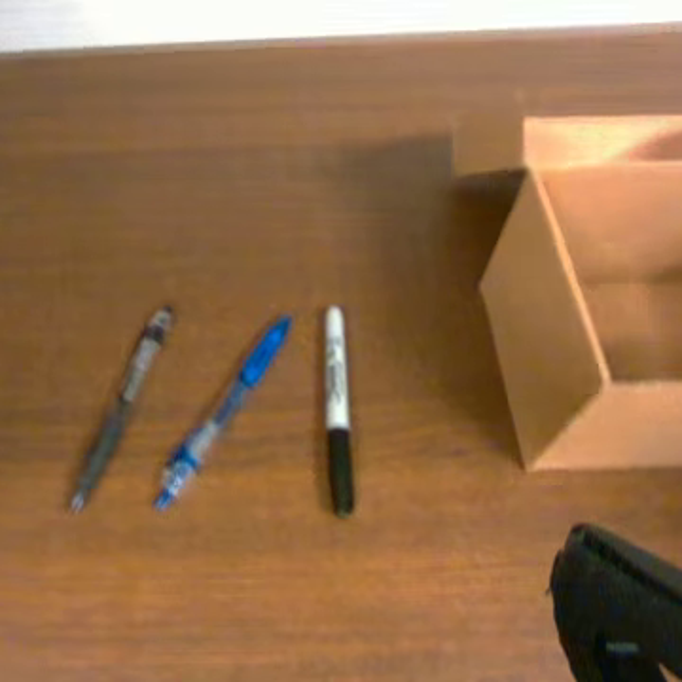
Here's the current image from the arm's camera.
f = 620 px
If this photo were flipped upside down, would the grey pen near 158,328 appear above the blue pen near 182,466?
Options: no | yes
no
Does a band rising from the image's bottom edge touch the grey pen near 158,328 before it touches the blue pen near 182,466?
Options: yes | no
no
